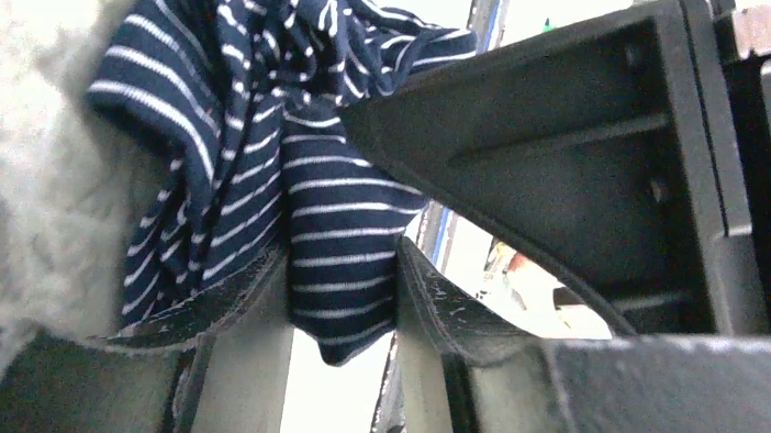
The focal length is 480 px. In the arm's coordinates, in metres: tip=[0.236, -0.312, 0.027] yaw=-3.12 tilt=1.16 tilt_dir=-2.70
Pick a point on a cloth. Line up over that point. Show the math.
Cloth: at (255, 43)
Going straight down, the gripper lands at: (291, 228)
Offset right in the image ≈ -0.021 m
Offset up in the image ≈ 0.063 m
Image right, in the arm's axes = (cos(yaw), sin(yaw)) = (cos(-3.12), sin(-3.12)) = (-1.000, -0.022)
Image up, in the arm's axes = (-sin(yaw), cos(yaw)) = (0.022, -1.000)
Move = offset right × image right + offset up × image up = -0.021 × (-1.000, -0.022) + 0.063 × (0.022, -1.000) = (0.022, -0.063) m
New position = tip + move = (0.236, -0.312) + (0.022, -0.063) = (0.258, -0.375) m
Distance to move = √(0.022² + (-0.063)²) = 0.067 m
Lined up already (within 0.02 m)? 0.067 ≥ 0.02, so no
